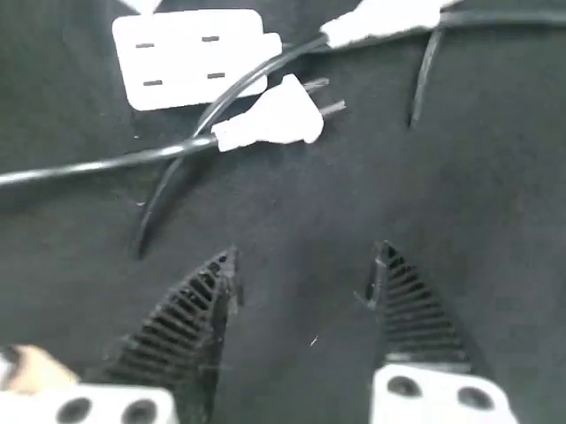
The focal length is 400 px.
### Find out if point (425, 180) is farther than 9 cm from the camera
yes

### Is the loose white two-prong plug located at (275, 115) further away from the camera than point (441, 406)?
yes

### Looking at this photo, what's the depth of the white socket block located at (190, 56)? Tell me briefly.
About 13.9 cm from the camera.

### What is the direct line distance between the white socket block located at (190, 56) and the loose white two-prong plug located at (275, 115)? Tell me briefly.
I get 3.5 cm.

### For my depth test, please say which of point (500, 359) and point (399, 68) is the farther object. Tell me briefly.
Farther: point (500, 359)

### In three-dimensional space, how far apart are point (425, 180) and point (375, 199)? Tell me briefly.
My estimate is 2.5 cm.

